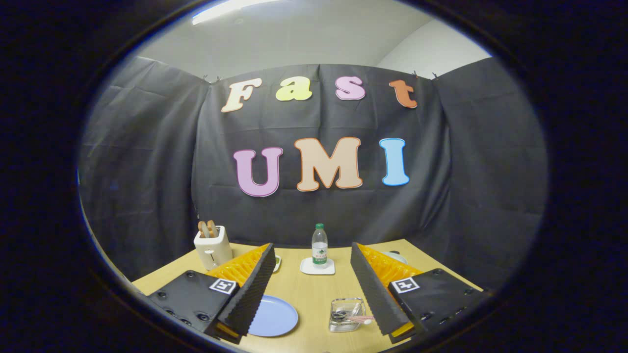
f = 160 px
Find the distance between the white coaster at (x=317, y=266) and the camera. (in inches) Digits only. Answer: 22.2
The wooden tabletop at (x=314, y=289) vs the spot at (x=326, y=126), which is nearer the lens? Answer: wooden tabletop at (x=314, y=289)
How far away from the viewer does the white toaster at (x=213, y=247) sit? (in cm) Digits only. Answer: 46.2
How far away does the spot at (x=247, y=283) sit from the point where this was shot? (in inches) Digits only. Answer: 2.7
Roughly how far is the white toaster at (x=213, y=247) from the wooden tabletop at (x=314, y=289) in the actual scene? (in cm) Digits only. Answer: 40.6
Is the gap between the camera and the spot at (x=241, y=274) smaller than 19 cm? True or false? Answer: true
